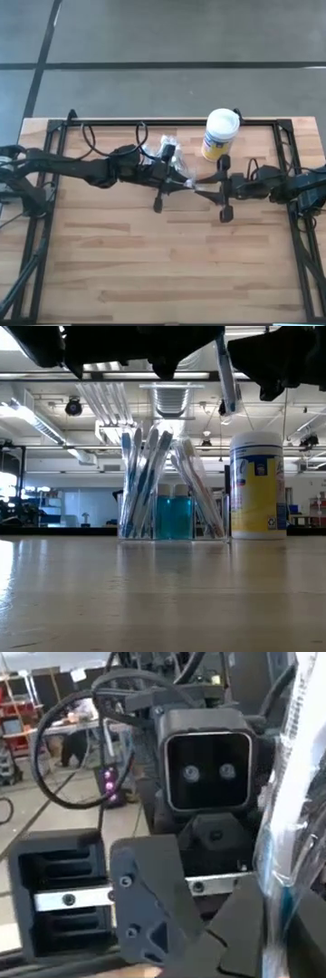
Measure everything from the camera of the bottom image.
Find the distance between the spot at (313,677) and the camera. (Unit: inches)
2.9 in.
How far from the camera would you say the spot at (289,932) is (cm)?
8.3 cm.
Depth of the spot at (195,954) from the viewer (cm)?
6.6 cm.
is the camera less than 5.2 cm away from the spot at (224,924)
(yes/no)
No.
